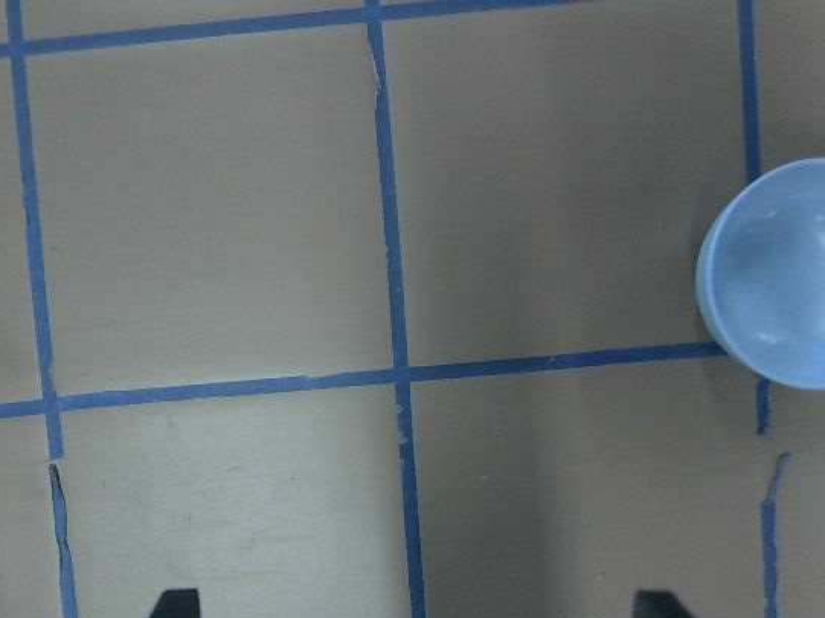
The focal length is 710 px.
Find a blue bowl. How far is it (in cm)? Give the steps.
Location: (761, 255)
Opposite edges: (760, 177), (760, 374)
Size in the image = 374 - 177 = 197 px
Physical size: about 11.6 cm
Distance from the camera = focal length * physical size / size in the image = 710 * 11.6 / 197 = 41.8 cm
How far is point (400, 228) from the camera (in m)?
0.48
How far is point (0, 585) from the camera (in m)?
0.50
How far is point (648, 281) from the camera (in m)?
0.48
